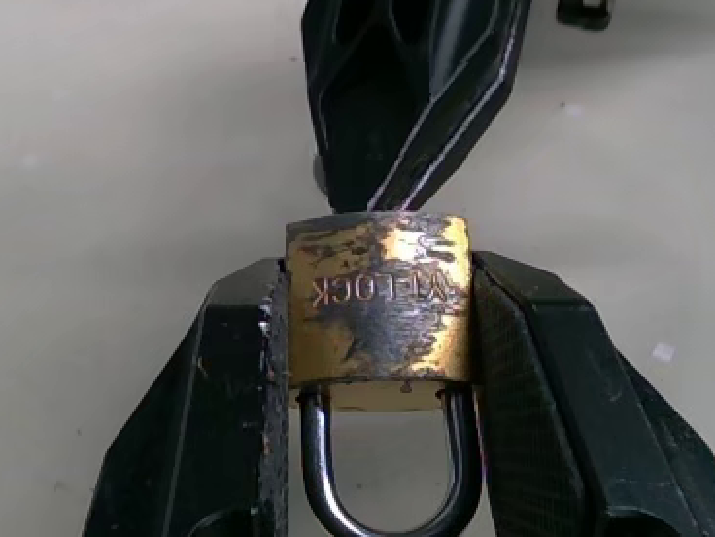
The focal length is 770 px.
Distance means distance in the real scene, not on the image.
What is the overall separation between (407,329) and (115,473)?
37 millimetres

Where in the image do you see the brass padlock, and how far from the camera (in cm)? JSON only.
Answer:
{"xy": [377, 300], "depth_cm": 9.0}

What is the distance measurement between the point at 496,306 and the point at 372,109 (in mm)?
30

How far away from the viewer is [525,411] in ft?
0.242

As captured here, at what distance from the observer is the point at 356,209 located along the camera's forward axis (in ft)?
0.327

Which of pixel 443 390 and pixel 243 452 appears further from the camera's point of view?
pixel 443 390

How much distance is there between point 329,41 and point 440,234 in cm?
2.9

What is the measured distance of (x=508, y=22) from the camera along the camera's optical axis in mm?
100

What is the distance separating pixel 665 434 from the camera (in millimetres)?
68

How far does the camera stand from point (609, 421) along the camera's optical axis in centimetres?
6.6

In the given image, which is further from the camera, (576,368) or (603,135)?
(603,135)

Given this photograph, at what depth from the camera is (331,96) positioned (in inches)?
3.89

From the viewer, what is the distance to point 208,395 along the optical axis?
67mm

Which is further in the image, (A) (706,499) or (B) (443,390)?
(B) (443,390)

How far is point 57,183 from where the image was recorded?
9.40 inches

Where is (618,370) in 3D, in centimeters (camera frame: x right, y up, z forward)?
(2.3, -0.9, 7.1)

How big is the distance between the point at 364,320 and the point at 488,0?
4.4cm

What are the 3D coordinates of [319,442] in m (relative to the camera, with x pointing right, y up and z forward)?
(-0.005, -0.021, 0.094)
